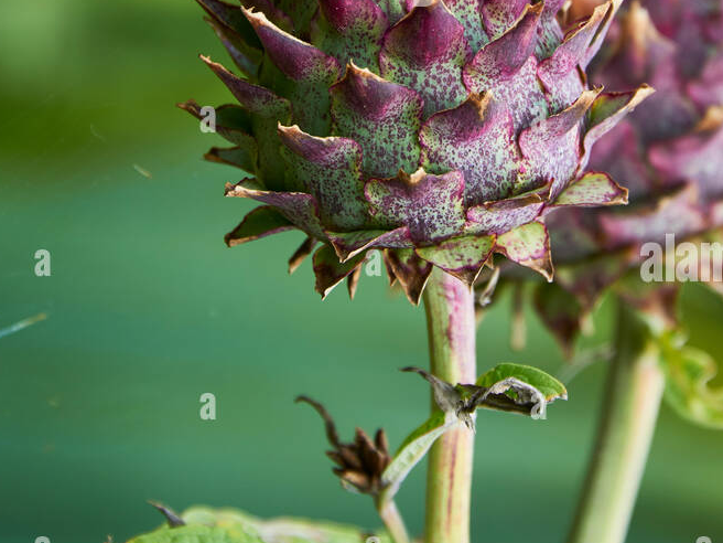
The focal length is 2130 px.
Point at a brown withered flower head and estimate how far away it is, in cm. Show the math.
Position in the image: (355, 454)
Edges: (305, 397), (380, 485)
Span in the image = sqrt((380 - 305)^2 + (485 - 397)^2) = 116 px
Real span: about 1.9 cm
Distance from the camera = focal length * real span / span in the image = 2130 * 1.9 / 116 = 34.9 cm
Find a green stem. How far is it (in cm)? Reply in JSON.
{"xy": [448, 501], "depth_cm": 35.8}
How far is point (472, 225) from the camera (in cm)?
33.8
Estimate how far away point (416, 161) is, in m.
0.34
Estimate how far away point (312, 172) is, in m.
0.34
